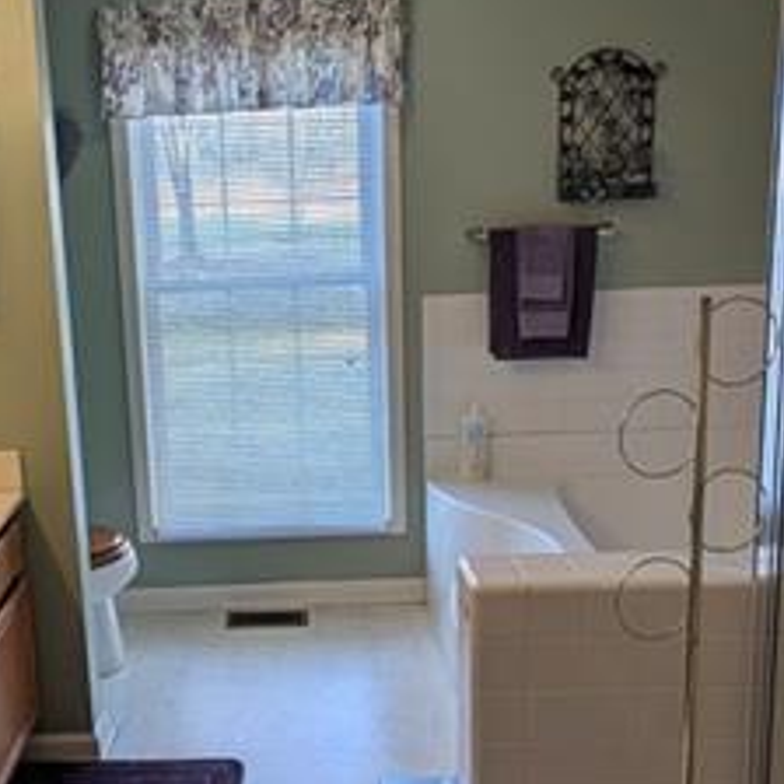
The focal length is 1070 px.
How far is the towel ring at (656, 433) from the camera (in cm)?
372.5
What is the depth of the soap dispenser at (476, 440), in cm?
373.2
